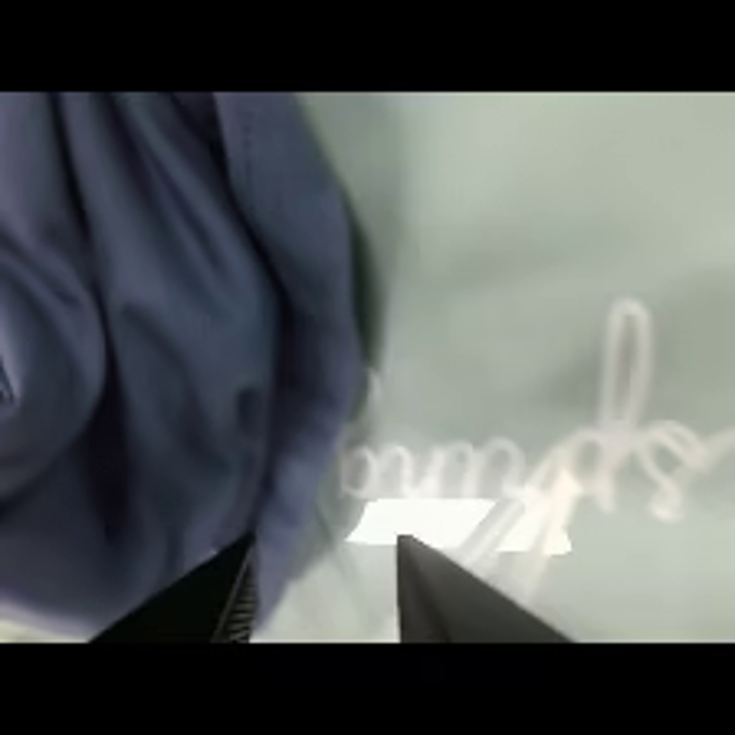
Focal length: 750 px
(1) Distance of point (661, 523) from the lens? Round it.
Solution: approximately 17 centimetres
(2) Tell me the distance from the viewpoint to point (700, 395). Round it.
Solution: approximately 15 centimetres
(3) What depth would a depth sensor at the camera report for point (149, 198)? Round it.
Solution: approximately 17 centimetres
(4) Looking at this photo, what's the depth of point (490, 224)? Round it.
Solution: approximately 15 centimetres
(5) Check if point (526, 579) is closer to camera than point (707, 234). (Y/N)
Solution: N
